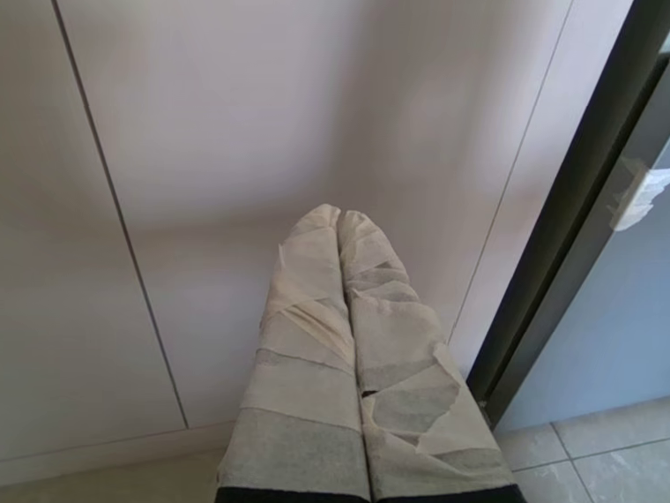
camera proximity the spot at pixel (193, 357) vs the spot at pixel (424, 145): the spot at pixel (424, 145)
nearer of the spot at pixel (488, 181) and the spot at pixel (212, 427): the spot at pixel (488, 181)
the spot at pixel (338, 91) distance to camera: 22.0 inches
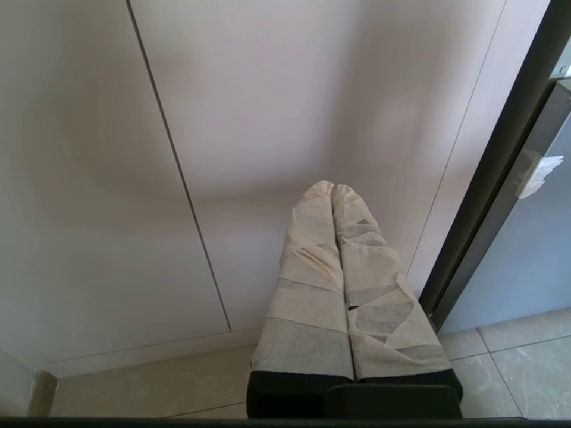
camera proximity the spot at pixel (256, 195) vs the cupboard door at (297, 107): the cupboard door at (297, 107)
nearer of the spot at pixel (183, 275) and the spot at pixel (510, 59): the spot at pixel (510, 59)
the spot at pixel (11, 255) distance to camera: 25.8 inches
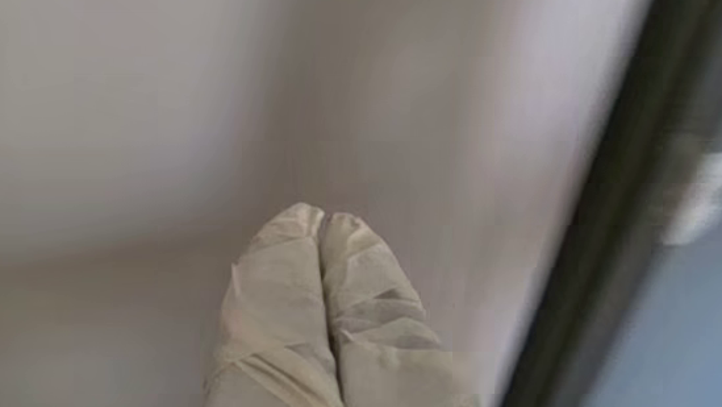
camera proximity the spot at pixel (481, 178) vs the spot at pixel (151, 208): the spot at pixel (151, 208)
nearer of the spot at pixel (197, 153) and the spot at pixel (520, 241): the spot at pixel (197, 153)
the spot at pixel (8, 282) distance to camera: 23.2 inches
